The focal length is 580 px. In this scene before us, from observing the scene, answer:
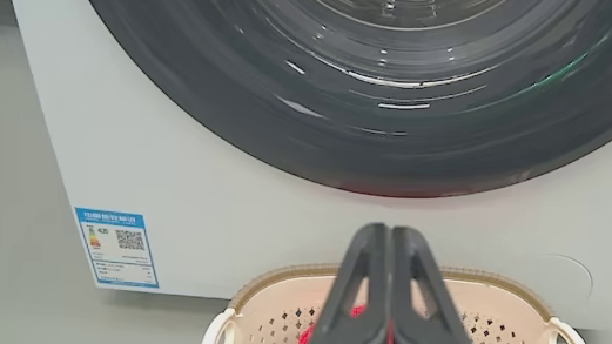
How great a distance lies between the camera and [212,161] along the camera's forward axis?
1.715 ft

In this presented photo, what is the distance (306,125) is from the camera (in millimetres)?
448

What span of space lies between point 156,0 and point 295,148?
0.476ft

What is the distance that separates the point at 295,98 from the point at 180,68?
0.085m

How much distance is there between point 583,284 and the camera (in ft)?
1.804

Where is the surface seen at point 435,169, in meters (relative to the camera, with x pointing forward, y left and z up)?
(0.447, -0.102, 0.000)

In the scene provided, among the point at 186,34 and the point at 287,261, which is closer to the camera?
the point at 186,34

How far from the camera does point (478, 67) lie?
437 mm

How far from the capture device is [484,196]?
0.500 m

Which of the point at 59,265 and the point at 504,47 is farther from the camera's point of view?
the point at 59,265

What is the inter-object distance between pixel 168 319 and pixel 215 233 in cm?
13.4

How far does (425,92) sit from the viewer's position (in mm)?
440

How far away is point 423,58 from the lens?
17.94 inches

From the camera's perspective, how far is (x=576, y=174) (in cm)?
47.2

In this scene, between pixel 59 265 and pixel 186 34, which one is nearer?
pixel 186 34

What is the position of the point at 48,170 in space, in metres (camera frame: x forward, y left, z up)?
(0.840, 0.342, 0.002)

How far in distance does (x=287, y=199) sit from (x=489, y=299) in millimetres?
203

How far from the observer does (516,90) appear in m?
0.410

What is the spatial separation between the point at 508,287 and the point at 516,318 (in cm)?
2.8

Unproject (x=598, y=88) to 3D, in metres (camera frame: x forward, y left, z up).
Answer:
(0.386, -0.209, 0.059)

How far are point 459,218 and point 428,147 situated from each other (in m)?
0.111
